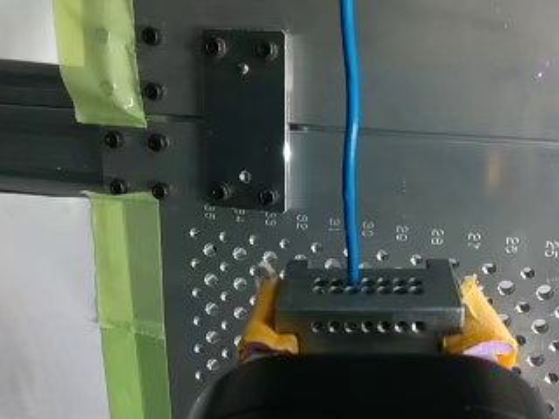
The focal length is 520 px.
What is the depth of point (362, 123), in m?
0.286
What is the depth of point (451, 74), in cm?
26.9
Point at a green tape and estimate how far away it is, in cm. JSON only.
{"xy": [95, 30], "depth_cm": 30.4}
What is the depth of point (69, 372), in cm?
38.4
